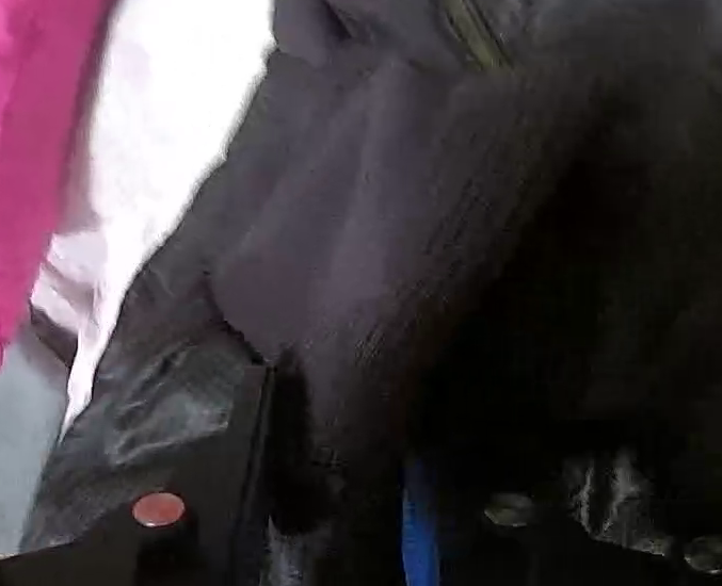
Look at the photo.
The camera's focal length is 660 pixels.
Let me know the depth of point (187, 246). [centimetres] 29.4cm
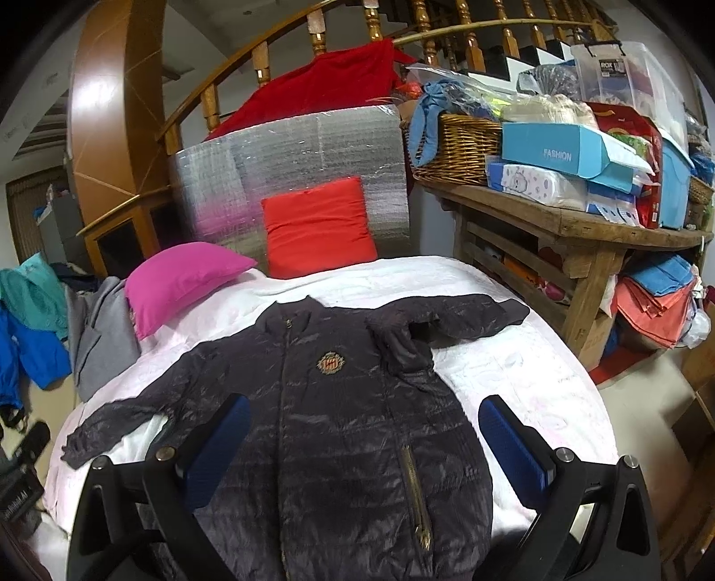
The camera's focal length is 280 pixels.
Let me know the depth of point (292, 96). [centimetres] 81.5cm
